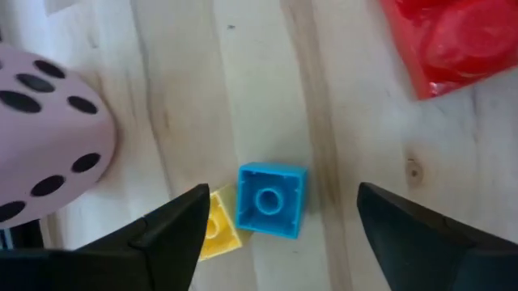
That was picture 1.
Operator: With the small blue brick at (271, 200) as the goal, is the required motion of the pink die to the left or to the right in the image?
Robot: right
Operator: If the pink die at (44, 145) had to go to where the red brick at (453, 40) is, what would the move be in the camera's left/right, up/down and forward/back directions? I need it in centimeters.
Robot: right by 17.9, up by 3.9, back by 3.3
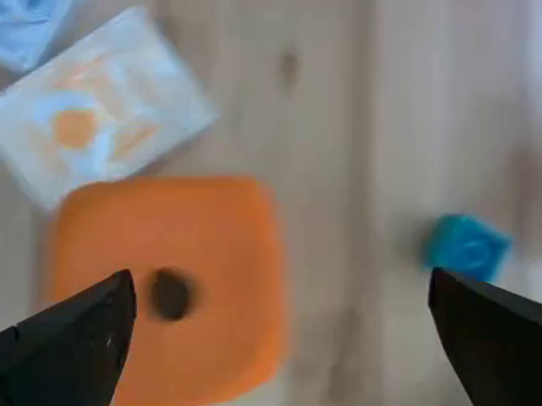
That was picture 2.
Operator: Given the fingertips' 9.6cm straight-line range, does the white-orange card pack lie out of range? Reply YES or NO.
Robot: YES.
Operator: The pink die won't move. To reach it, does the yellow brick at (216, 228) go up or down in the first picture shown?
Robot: up
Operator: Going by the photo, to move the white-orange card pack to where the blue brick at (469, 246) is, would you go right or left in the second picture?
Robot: right
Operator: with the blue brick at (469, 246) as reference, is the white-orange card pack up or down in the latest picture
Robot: up
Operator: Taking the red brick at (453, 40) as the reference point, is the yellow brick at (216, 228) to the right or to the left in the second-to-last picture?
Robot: left
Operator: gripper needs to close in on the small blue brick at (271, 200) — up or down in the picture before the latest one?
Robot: down
